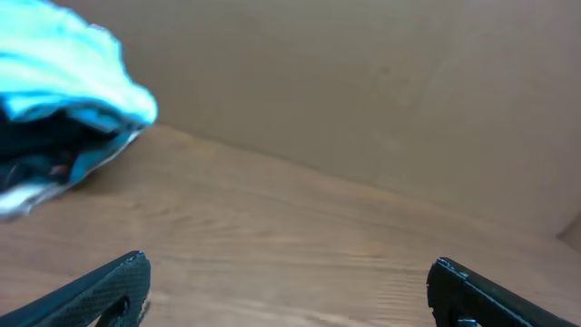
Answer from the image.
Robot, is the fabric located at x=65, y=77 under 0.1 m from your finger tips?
no
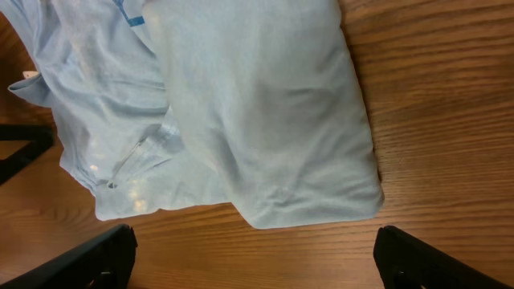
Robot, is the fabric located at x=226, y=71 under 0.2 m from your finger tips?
yes
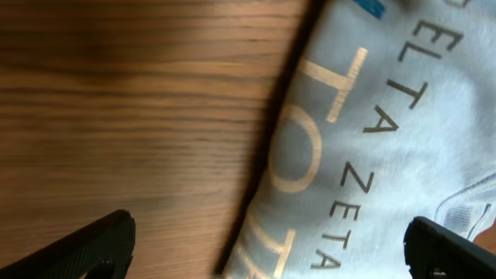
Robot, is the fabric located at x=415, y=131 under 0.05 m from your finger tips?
no
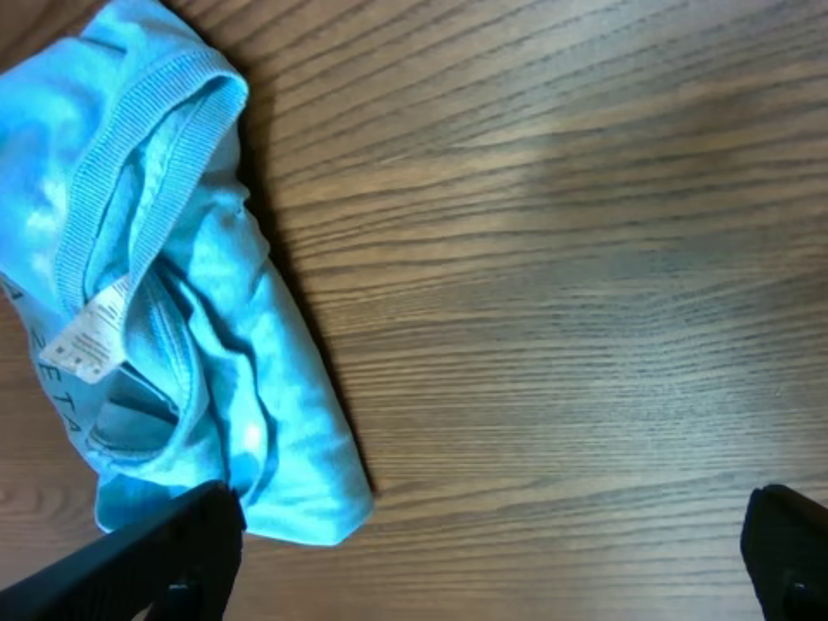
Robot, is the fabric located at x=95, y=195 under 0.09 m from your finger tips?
no
